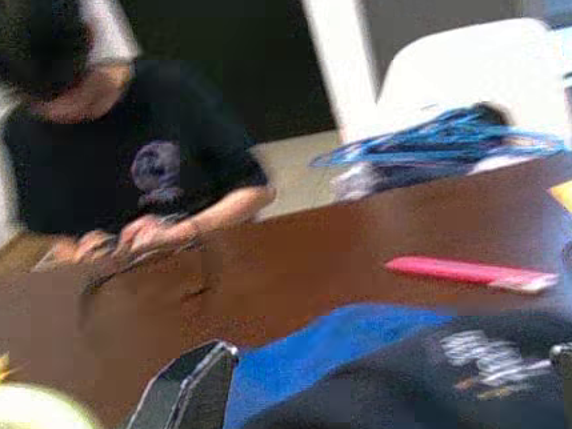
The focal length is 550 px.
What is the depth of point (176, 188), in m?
0.950
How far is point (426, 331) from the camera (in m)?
0.230
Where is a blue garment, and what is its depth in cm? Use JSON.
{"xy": [278, 371], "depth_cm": 39.1}
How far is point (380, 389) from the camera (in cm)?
20.0
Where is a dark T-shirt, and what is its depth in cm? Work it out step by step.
Pixel: (166, 153)
Edge pixels: (16, 195), (226, 113)
Size in pixels = sqrt((226 - 16)^2 + (195 - 113)^2) = 225 px
Actual size ≈ 39.1 cm
Distance = focal length * actual size / size in pixels = 550 * 39.1 / 225 = 95.6 cm
